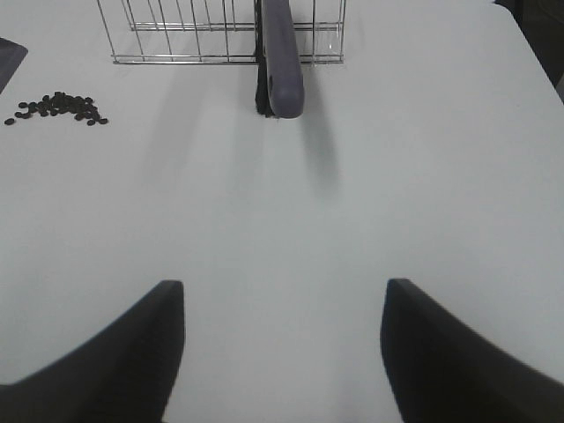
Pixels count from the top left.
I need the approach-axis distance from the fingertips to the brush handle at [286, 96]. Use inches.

Approx. 9.5 in

